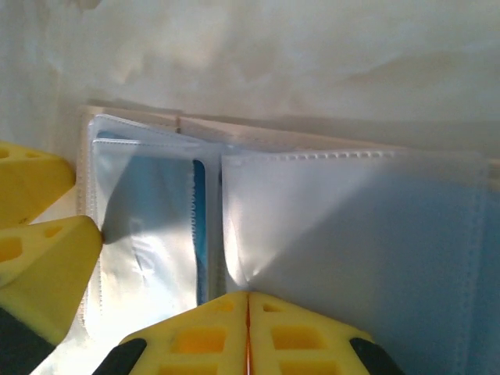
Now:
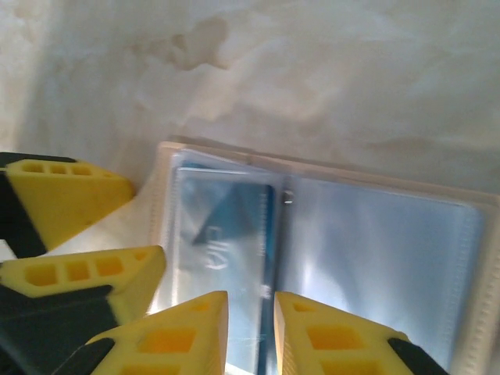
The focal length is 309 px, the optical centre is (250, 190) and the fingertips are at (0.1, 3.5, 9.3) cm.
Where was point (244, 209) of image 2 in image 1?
[167, 196]
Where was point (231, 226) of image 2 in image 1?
[155, 216]
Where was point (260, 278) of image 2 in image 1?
[194, 283]
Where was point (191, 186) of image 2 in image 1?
[106, 163]
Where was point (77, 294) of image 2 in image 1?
out of view
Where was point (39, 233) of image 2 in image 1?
out of view
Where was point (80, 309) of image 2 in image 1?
out of view
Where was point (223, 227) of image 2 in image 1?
[146, 218]
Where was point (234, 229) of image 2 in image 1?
[159, 219]
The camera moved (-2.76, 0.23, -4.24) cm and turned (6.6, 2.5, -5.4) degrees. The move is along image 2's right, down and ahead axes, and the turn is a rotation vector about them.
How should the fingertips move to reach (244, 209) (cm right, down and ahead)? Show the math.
Same point in image 1: (167, 196)
Lens distortion: small
With the camera's turn undone = (167, 196) rotated by (-6.6, -2.5, 5.4) degrees = (150, 223)
Parallax in x = 150 - 244 = -94 px
Pixels from centre = 150 - 250 = -100 px
Depth = (focal length * move right - pixels from centre * move ahead) / parallax = (309 * (-2.76) - (-100) * (-4.24)) / (-94) = (-852.84 - 424) / (-94) = -1276.84 / (-94) = 13.6 cm
Right of the camera = (x - centre x) * depth / focal length = (244 - 250) * 13.6 / 309 = -0.3 cm
Down from the camera = (y - centre y) * depth / focal length = (209 - 190) * 13.6 / 309 = 0.8 cm
Offset = (right, down, depth) - fingertips = (-0.3, 0.8, 13.6) - (0.1, 3.5, 9.3) = (-0.4, -2.7, 4.3) cm
Between the fingers? no
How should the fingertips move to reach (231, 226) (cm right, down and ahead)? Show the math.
Same point in image 1: (155, 216)
Lens distortion: small
With the camera's turn undone = (155, 216) rotated by (-6.6, -2.5, 5.4) degrees = (135, 243)
Parallax in x = 135 - 231 = -96 px
Pixels from centre = 135 - 250 = -115 px
Depth = (focal length * move right - pixels from centre * move ahead) / parallax = (309 * (-2.76) - (-115) * (-4.24)) / (-96) = (-852.84 - 487.6) / (-96) = -1340.44 / (-96) = 14.0 cm
Right of the camera = (x - centre x) * depth / focal length = (231 - 250) * 14.0 / 309 = -0.9 cm
Down from the camera = (y - centre y) * depth / focal length = (226 - 190) * 14.0 / 309 = 1.6 cm
Offset = (right, down, depth) - fingertips = (-0.9, 1.6, 14.0) - (0.1, 3.5, 9.3) = (-1.0, -1.9, 4.7) cm
Between the fingers? no
